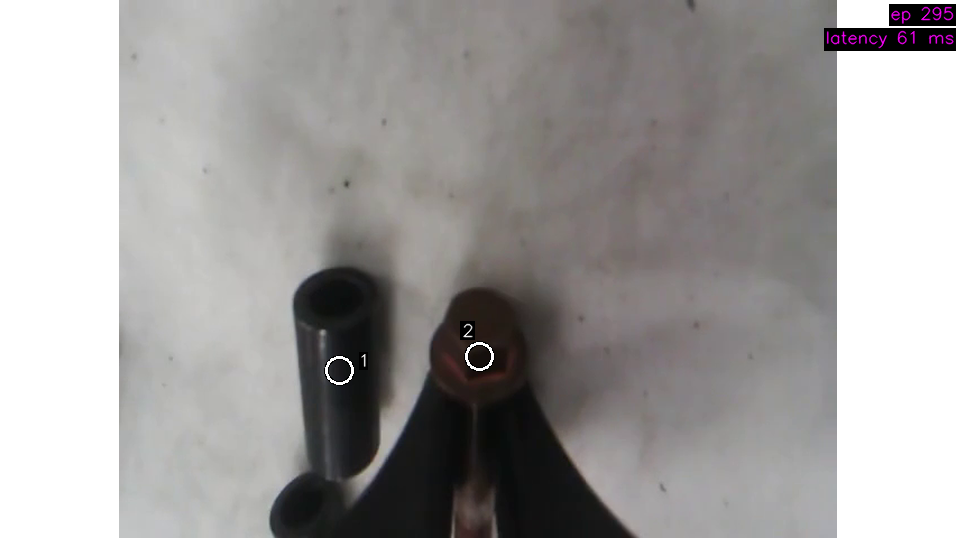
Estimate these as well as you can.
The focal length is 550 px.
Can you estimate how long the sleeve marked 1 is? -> About 4.0 cm.
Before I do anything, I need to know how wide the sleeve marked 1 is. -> About 1.4 cm.
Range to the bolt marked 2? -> About 8.5 cm.
